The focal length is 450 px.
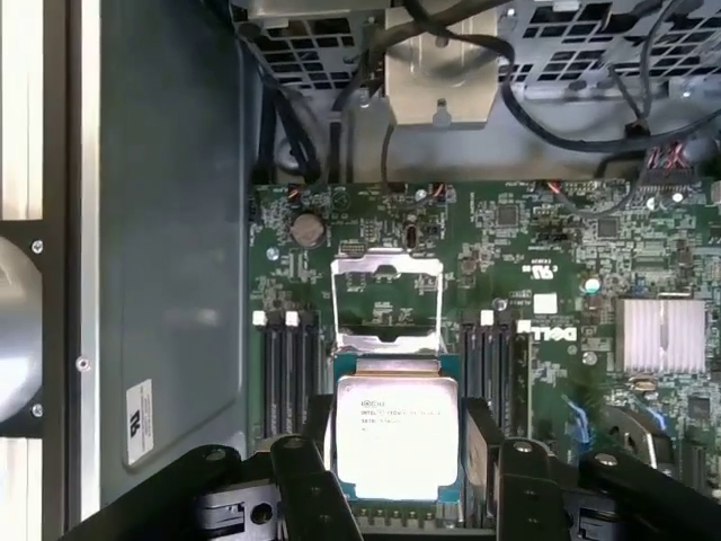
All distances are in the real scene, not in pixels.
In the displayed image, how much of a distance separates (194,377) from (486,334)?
6.51 inches

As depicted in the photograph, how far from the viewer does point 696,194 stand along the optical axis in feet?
0.85

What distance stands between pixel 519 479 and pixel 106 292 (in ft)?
0.43

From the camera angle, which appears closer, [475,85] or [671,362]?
[475,85]

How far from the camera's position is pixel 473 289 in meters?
0.27

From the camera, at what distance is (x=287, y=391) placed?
282 millimetres

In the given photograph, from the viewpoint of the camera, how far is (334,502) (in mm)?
82

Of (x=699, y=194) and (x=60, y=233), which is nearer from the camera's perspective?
(x=60, y=233)

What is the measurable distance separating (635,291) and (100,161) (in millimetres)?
279

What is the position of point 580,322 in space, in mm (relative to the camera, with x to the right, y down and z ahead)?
(132, 28, 267)

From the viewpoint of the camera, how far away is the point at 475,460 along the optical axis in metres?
0.13

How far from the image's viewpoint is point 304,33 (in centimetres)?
22.1

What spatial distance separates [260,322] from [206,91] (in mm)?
131

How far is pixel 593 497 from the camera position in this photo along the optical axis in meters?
0.10

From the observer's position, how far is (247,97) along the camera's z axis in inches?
11.39

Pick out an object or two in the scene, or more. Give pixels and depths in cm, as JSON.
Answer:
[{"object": "cpu", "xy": [398, 434], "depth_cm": 15.1}, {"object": "green circuit board", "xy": [531, 272], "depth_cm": 27.0}]

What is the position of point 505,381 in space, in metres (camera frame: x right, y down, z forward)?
(0.086, 0.063, 0.267)

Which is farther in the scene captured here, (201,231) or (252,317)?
(252,317)
